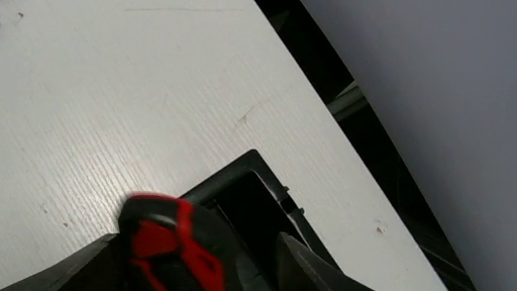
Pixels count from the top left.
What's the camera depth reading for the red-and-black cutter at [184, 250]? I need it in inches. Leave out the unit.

5.5

